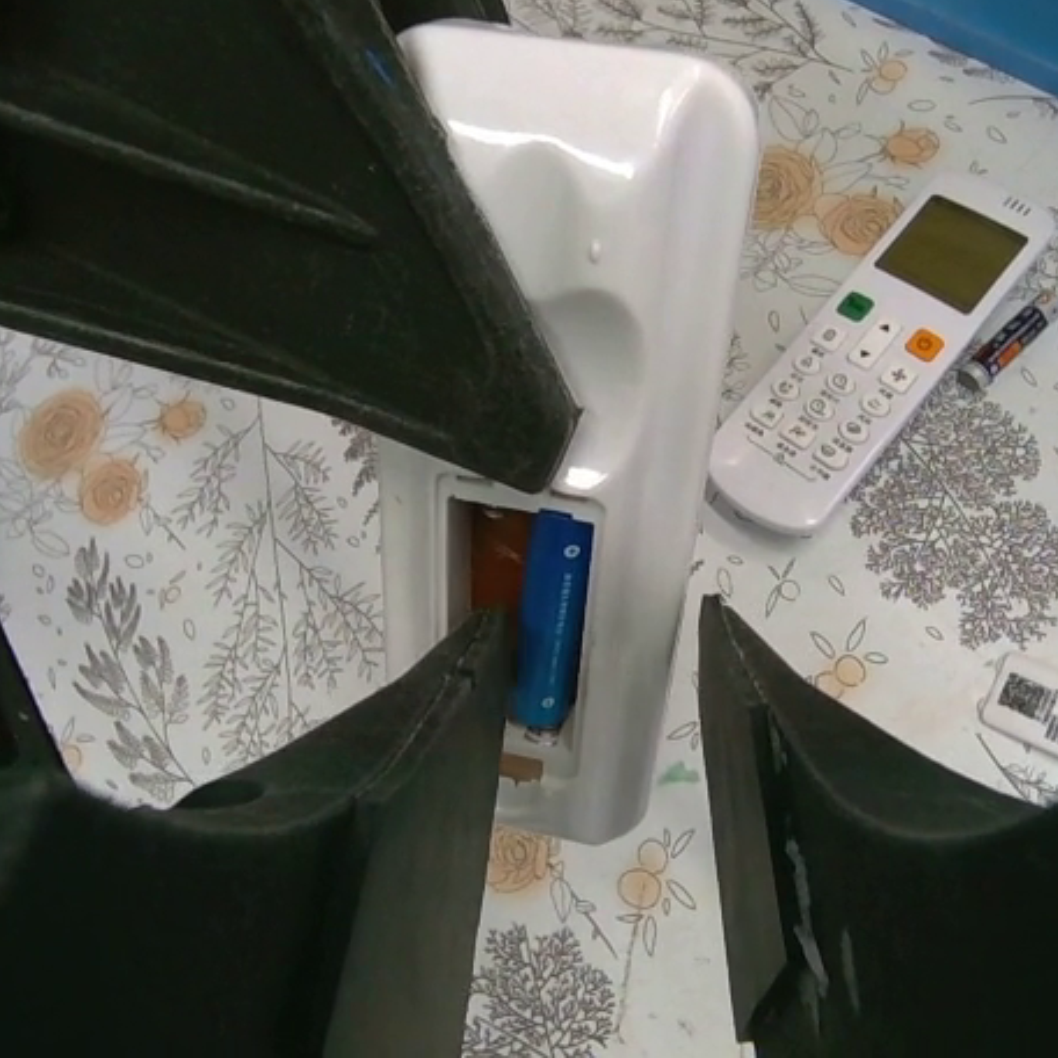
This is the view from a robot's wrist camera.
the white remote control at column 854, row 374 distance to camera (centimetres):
29
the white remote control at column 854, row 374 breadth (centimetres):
5
